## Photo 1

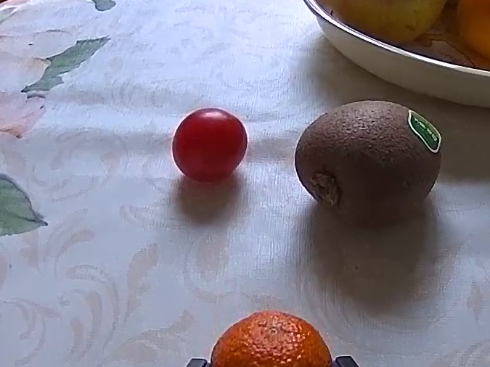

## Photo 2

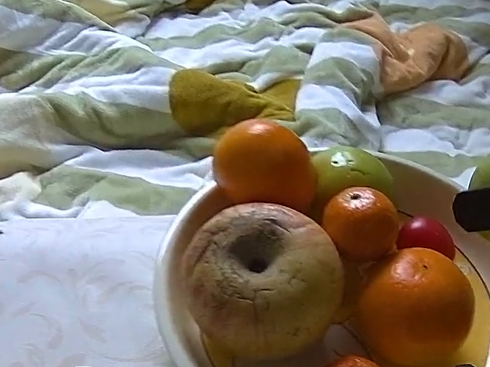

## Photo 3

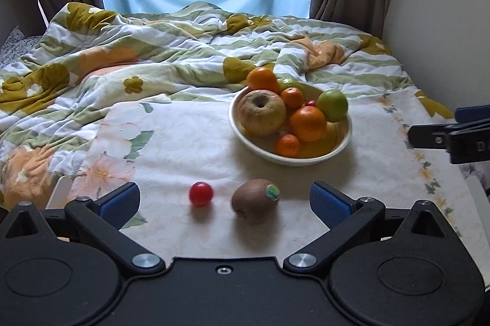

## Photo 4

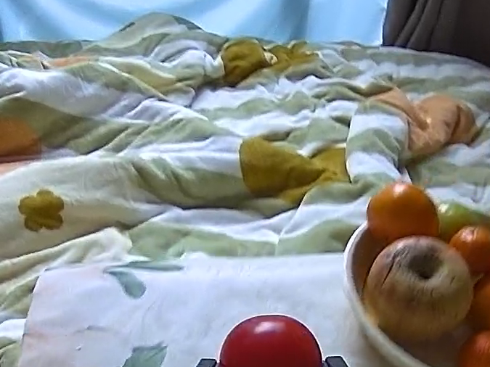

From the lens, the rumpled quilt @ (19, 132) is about 79.2 cm away.
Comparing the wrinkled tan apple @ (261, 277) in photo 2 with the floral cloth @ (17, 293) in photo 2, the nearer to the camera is the wrinkled tan apple.
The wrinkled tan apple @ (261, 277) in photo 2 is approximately 6.7 cm in width.
